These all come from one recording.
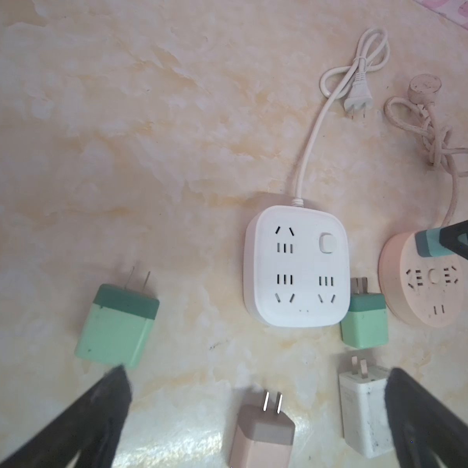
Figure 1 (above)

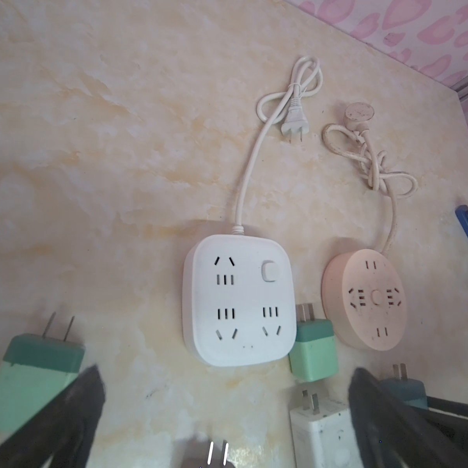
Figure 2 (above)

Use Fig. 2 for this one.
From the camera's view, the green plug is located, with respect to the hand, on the right.
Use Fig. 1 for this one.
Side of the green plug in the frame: right.
